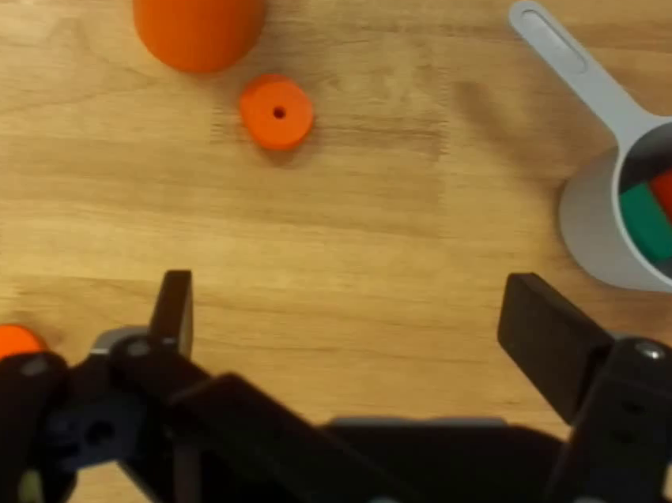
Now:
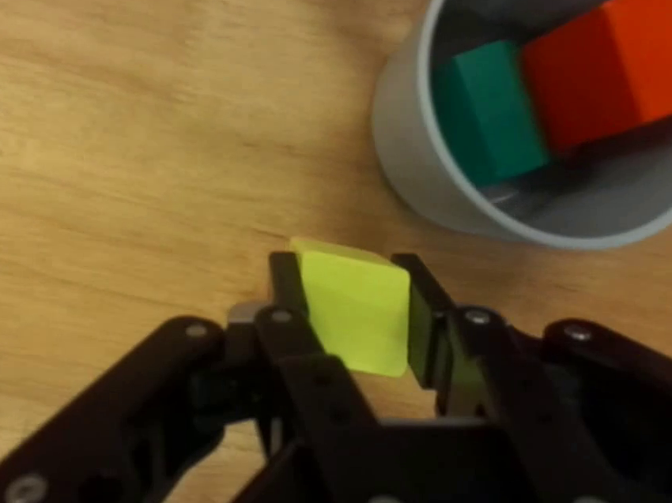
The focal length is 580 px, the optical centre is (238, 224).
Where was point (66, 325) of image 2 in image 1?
[404, 383]
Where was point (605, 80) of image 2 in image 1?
out of view
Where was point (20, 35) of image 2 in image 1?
[343, 214]
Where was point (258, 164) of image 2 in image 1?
[495, 267]
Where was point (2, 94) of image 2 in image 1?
[340, 251]
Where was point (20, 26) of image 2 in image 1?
[342, 209]
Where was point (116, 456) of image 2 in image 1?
on the gripper
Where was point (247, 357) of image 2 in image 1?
on the gripper
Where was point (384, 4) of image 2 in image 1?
[547, 157]
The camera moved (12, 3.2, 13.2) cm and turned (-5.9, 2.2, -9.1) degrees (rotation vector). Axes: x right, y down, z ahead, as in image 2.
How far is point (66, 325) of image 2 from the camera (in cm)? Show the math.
Same point in image 1: (404, 383)
Lens distortion: small
Without the rotation = (404, 383) rotated by (5.9, -2.2, 9.1) degrees = (355, 341)
Shift in x = 355 - 66 = 289 px
Pixels from centre = 355 - 238 = 117 px
Depth = (focal length * move right - pixels from centre * move ahead) / shift = (580 * 12 - 117 * 13.2) / 289 = (6960 - 1544.4) / 289 = 5415.6 / 289 = 18.7 cm
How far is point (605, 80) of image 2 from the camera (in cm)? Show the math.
Same point in image 1: out of view, so can't triangulate
Depth ~ 15.2 cm
